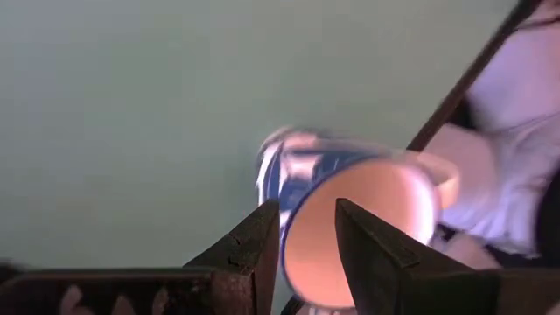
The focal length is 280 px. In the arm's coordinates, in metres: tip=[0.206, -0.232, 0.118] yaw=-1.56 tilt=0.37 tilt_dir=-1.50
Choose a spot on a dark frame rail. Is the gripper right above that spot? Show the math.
Dark frame rail: at (463, 83)
Going straight down, the gripper lands at: (238, 137)
Error right in the image ~ 0.218 m
Error up in the image ~ 0.037 m
Image right, in the arm's axes = (cos(yaw), sin(yaw)) = (cos(-1.56), sin(-1.56)) = (0.011, -1.000)
Image up, in the arm's axes = (-sin(yaw), cos(yaw)) = (1.000, 0.011)
Move = error right * image right + error up * image up = 0.218 * (0.011, -1.000) + 0.037 * (1.000, 0.011) = (0.039, -0.218) m
New position = tip + move = (0.206, -0.232) + (0.039, -0.218) = (0.245, -0.450) m
Distance to move = sqrt(0.039**2 + (-0.218)**2) = 0.221 m
Lined up (within 0.02 m)? 0.221 >= 0.02, so no
